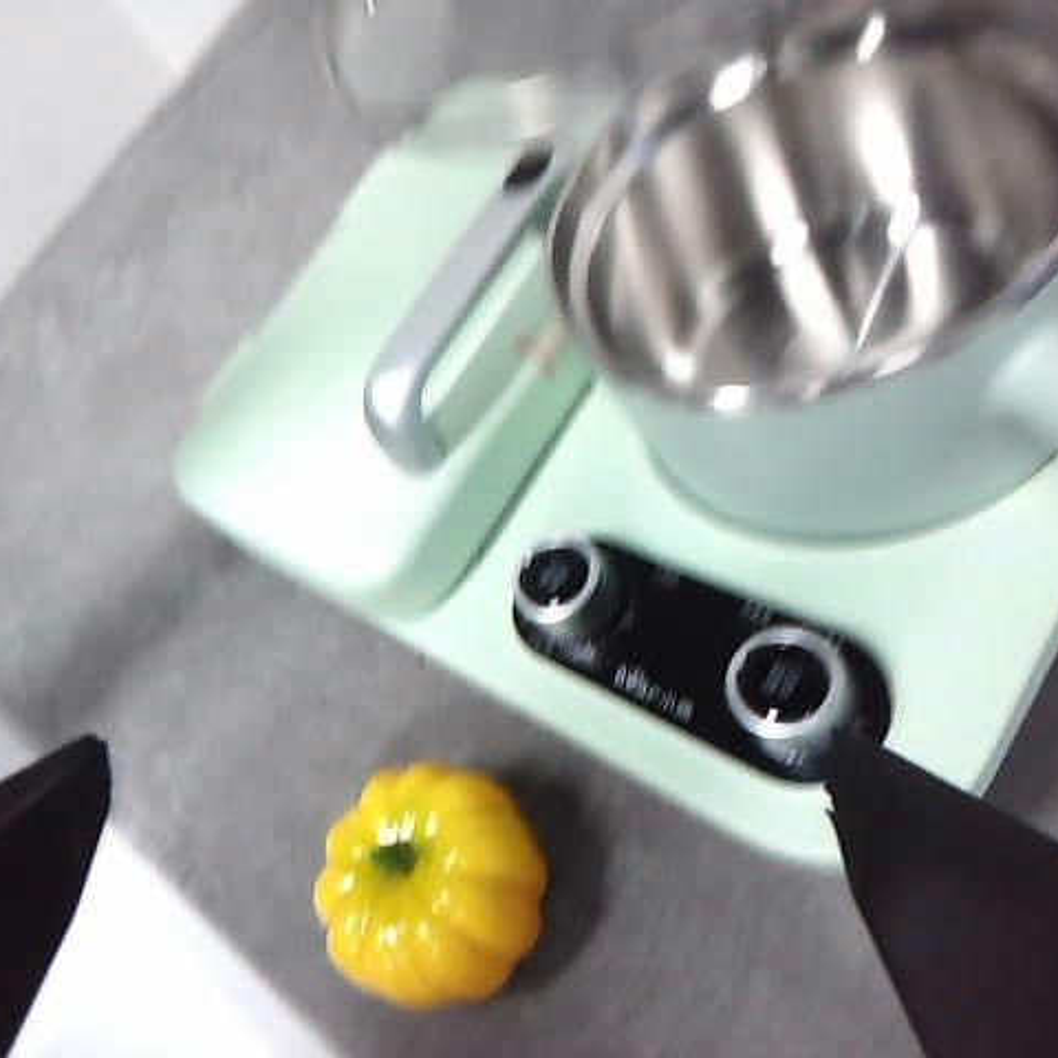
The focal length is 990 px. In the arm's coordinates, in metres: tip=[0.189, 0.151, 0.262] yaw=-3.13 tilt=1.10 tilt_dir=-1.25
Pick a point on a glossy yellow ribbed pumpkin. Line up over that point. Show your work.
Glossy yellow ribbed pumpkin: pixel (433, 882)
Where the gripper would land: below the image
Gap right in the image ≈ -0.119 m
Gap up in the image ≈ 0.051 m
Image right, in the arm's axes = (cos(yaw), sin(yaw)) = (cos(-3.13), sin(-3.13)) = (-1.000, -0.012)
Image up, in the arm's axes = (-sin(yaw), cos(yaw)) = (0.012, -1.000)
Move = gap right × image right + gap up × image up = -0.119 × (-1.000, -0.012) + 0.051 × (0.012, -1.000) = (0.120, -0.050) m
Target = tip + move = (0.189, 0.151) + (0.120, -0.050) = (0.309, 0.101) m
Distance to move = √(0.120² + (-0.050)²) = 0.130 m
Lined up to begin with (within 0.02 m)? 0.130 ≥ 0.02, so no
